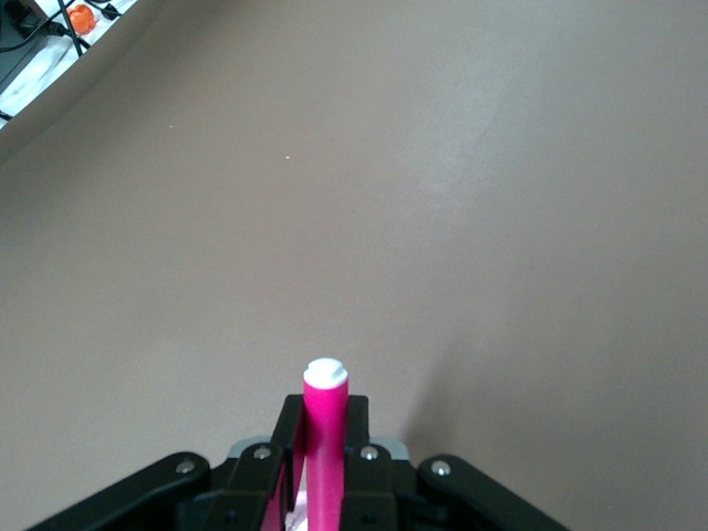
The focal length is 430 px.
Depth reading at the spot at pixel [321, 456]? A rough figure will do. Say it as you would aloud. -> one hundred forty-five millimetres
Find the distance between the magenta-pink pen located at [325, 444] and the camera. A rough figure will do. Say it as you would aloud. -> one hundred forty-four millimetres
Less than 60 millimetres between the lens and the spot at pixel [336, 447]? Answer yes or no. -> no
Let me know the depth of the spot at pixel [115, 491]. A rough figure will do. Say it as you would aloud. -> one hundred one millimetres
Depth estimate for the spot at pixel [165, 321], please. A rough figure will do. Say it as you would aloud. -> three hundred thirty-nine millimetres
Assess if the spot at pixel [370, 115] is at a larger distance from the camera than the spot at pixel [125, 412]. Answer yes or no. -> yes
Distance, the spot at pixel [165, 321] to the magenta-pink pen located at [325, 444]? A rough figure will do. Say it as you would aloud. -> two hundred forty-one millimetres
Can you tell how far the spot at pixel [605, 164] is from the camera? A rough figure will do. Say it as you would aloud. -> three hundred forty-five millimetres
